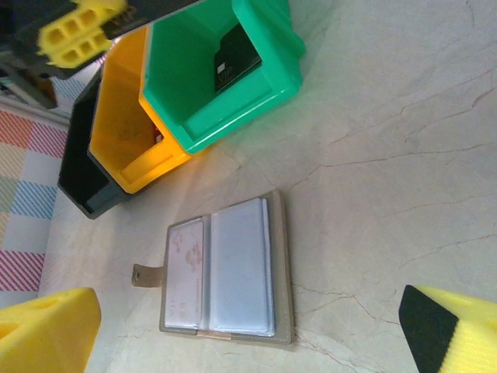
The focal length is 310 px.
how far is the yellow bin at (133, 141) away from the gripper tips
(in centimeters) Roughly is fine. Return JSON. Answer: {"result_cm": 33}
